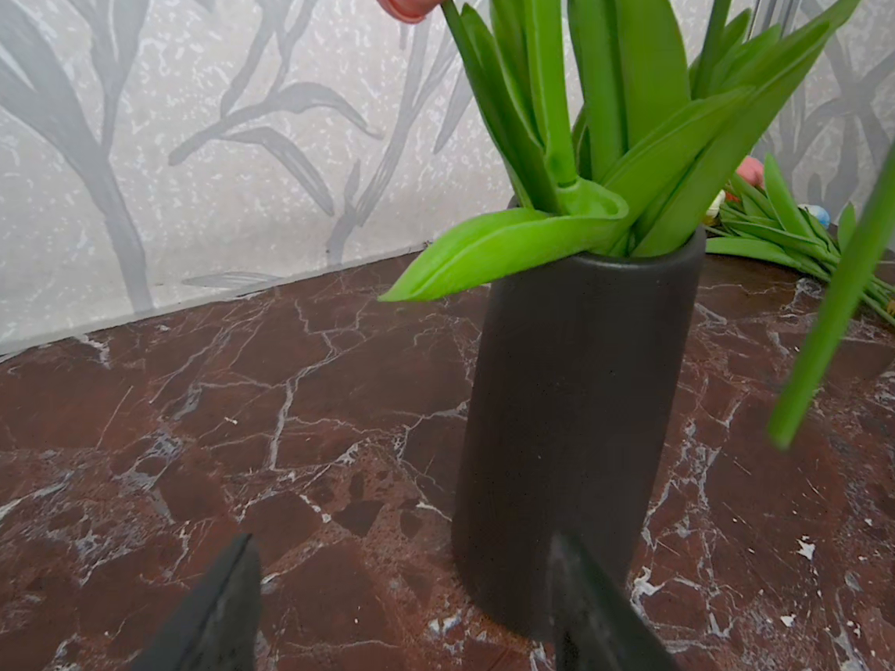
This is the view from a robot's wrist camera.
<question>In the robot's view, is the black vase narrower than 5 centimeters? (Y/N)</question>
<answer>N</answer>
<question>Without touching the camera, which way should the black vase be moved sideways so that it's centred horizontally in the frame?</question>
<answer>Left</answer>
